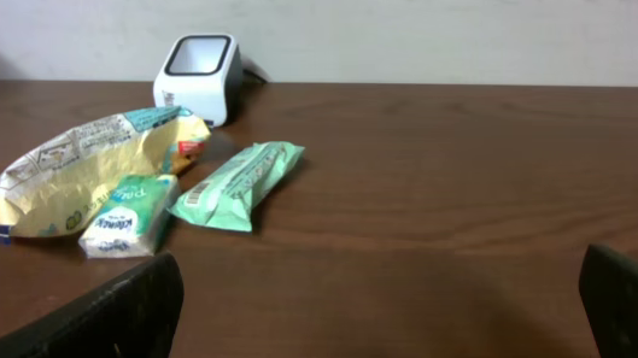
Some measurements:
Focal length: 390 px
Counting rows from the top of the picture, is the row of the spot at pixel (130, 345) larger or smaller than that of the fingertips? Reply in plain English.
The row number is larger for the spot at pixel (130, 345).
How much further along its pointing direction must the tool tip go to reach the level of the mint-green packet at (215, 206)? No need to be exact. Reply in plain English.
20 centimetres or so.
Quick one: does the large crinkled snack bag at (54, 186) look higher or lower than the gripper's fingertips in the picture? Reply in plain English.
In the picture, the large crinkled snack bag at (54, 186) appears higher than the gripper's fingertips.
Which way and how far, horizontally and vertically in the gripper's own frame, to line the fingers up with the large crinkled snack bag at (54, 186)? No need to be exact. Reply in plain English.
The sideways and vertical offset from the gripper's axis to the large crinkled snack bag at (54, 186) is 25 centimetres to the left and 9 centimetres down.
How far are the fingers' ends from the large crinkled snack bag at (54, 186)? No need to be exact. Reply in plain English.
The fingertips are 33 centimetres from the large crinkled snack bag at (54, 186).
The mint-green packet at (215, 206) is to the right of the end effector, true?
no
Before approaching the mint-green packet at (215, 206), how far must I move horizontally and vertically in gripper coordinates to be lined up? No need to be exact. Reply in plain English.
The in-plane displacement from the gripper axis to the mint-green packet at (215, 206) amounts to 13 centimetres to the left and 11 centimetres down.
